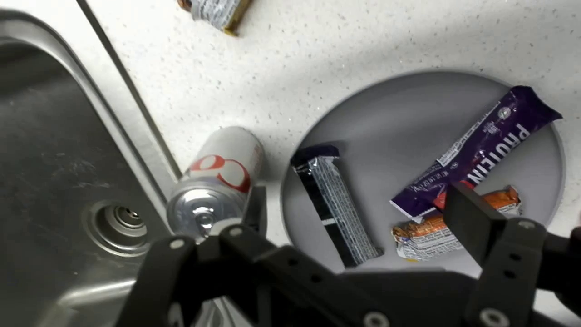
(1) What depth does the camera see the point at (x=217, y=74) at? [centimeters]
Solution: 28.7
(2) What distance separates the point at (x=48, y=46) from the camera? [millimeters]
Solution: 284
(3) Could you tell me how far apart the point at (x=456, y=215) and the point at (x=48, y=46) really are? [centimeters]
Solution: 33.7
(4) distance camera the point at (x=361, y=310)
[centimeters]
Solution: 7.2
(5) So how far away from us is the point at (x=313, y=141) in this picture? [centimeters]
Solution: 30.1
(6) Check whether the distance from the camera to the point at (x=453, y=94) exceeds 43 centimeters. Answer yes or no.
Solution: No.
